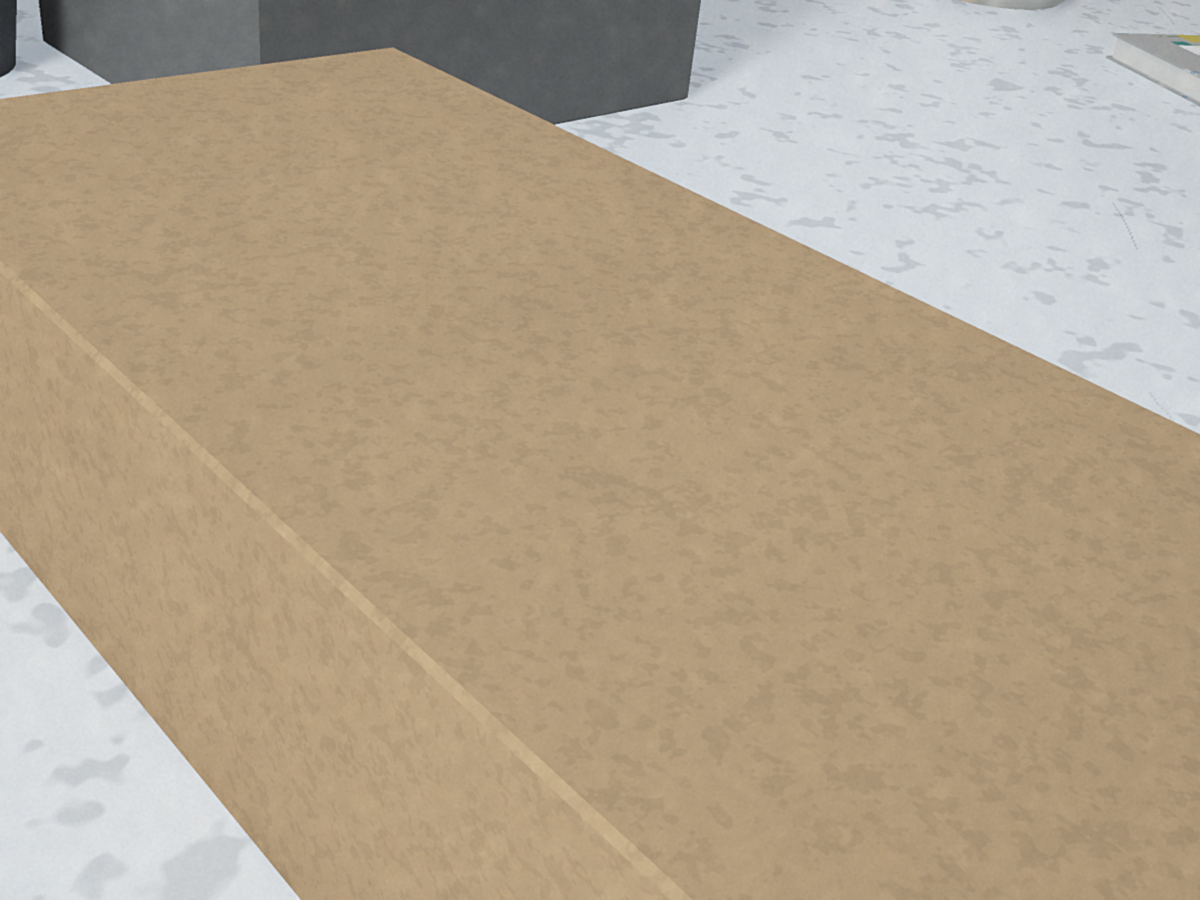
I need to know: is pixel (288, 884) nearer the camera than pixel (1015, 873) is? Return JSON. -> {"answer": false}
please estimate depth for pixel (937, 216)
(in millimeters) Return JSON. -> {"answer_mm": 376}
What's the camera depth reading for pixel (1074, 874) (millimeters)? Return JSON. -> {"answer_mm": 106}
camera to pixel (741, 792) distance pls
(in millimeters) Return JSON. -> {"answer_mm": 110}
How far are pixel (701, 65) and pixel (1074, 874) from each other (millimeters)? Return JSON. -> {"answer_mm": 410}
